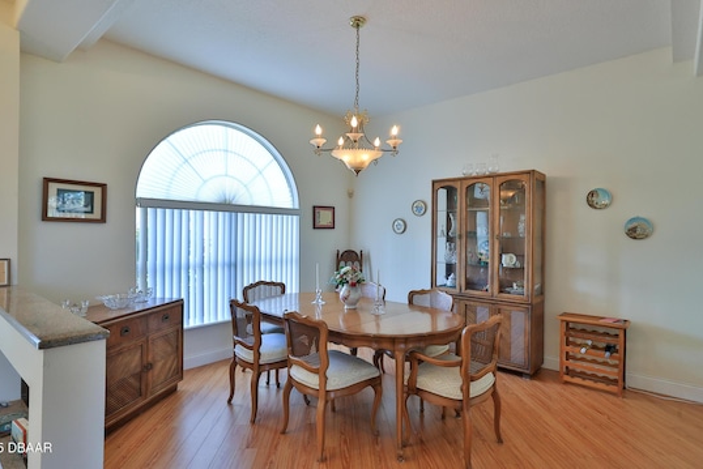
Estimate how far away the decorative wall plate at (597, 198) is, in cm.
359.4
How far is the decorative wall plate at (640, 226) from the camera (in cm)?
340.0
